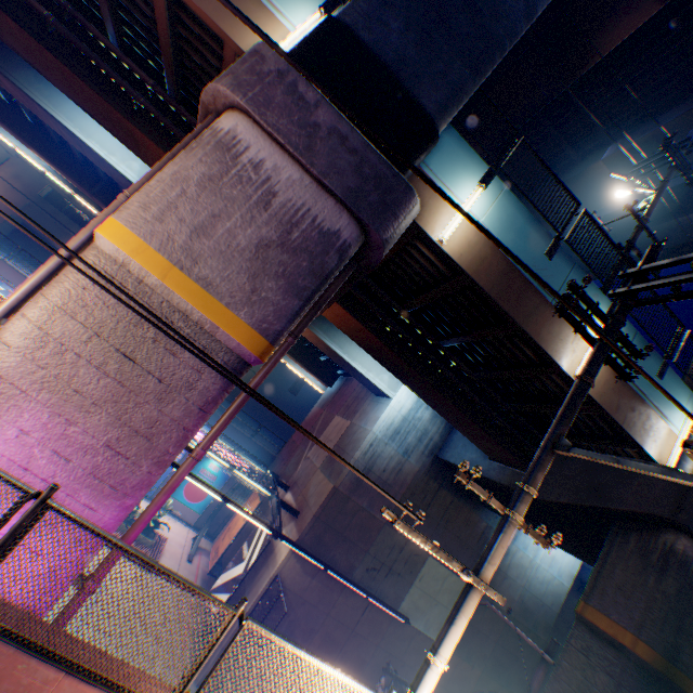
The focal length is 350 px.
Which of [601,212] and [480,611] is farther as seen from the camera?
[601,212]

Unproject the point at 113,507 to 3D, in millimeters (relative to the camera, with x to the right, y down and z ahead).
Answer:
(-3443, 2373, 5113)

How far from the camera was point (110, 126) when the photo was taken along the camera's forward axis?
34.0 ft

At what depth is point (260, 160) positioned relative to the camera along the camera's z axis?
603 cm

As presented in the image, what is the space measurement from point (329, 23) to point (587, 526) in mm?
15278

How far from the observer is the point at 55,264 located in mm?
5395

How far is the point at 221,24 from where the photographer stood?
22.0 ft

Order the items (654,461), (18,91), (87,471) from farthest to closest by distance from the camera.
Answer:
(18,91), (654,461), (87,471)

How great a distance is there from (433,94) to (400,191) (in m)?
2.48

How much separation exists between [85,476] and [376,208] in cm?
645

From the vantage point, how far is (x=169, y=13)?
7.39 m

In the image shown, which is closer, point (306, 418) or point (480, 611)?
point (480, 611)

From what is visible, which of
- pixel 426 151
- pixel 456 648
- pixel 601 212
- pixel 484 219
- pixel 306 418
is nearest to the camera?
pixel 426 151

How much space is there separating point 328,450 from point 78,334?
421 cm

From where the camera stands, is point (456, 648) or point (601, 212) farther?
point (601, 212)

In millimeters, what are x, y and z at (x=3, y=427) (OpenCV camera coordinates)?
(-4710, 1109, 4762)

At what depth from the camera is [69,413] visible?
5.00 metres

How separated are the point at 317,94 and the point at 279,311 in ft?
13.3

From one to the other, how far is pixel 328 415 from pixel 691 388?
17656 millimetres

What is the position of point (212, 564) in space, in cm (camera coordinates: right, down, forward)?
(-729, 1190, 1889)

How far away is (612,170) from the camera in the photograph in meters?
18.3

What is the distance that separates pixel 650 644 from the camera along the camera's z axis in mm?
8156

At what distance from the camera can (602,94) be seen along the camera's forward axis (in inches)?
683
